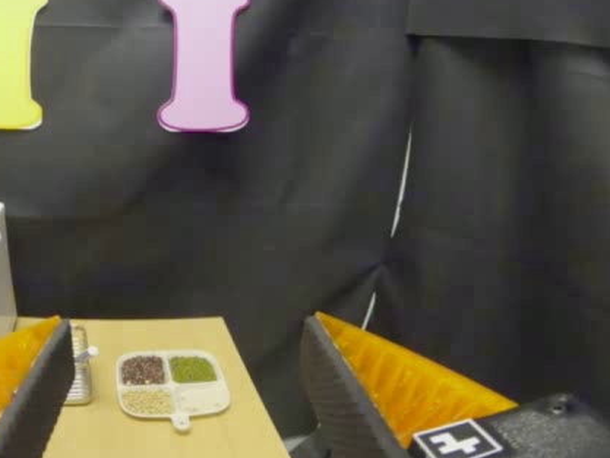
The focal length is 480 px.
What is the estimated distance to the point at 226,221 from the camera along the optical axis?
0.90m

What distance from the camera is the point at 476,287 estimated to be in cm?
84.5

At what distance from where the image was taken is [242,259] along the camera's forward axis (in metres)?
0.95

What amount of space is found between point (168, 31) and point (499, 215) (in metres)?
0.69

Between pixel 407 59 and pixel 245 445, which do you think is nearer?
pixel 245 445

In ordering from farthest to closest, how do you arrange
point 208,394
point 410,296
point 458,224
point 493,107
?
point 410,296 → point 458,224 → point 493,107 → point 208,394

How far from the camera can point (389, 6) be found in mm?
830

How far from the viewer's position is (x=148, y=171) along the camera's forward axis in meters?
0.80

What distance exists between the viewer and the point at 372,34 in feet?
2.78

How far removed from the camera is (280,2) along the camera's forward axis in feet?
2.46

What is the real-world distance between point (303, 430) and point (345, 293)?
0.57m

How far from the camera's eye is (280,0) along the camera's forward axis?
2.460 feet

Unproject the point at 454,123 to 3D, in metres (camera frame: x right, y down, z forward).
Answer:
(0.290, -0.206, 0.836)

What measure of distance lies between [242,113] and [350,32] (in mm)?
283

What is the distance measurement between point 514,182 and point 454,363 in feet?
1.36

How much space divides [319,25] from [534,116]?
17.47 inches

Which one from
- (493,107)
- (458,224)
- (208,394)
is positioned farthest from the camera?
(458,224)

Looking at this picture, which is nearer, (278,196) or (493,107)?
(493,107)

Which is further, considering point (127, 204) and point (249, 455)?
point (127, 204)

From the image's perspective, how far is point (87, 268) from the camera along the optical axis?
82.9 centimetres

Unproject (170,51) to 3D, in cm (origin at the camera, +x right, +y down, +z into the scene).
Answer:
(-22.5, -34.7, 73.3)

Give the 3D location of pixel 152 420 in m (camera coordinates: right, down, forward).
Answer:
(-0.182, 0.304, 0.569)

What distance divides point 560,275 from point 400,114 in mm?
487
